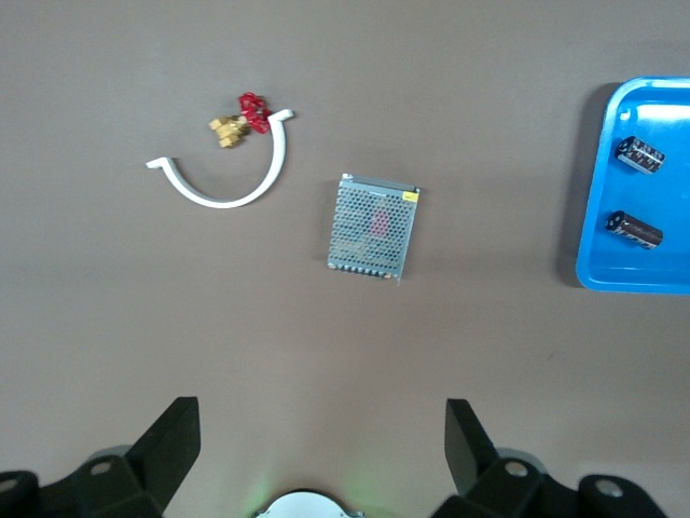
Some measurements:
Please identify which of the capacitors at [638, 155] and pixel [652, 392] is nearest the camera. the capacitors at [638, 155]
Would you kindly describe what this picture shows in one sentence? A black two-fingered gripper is above a grey surface holding a perforated metal box, a white curved piece with red and brass-coloured parts beside it, and a blue tray containing two small dark cylinders.
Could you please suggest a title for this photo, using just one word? Parts
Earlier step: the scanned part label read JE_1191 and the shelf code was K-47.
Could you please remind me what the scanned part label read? It read JE_1191.
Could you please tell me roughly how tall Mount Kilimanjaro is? Mount Kilimanjaro rises about 5,895 metres above sea level.
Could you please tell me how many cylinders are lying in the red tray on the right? There are two cylinders, but the tray is blue rather than red.
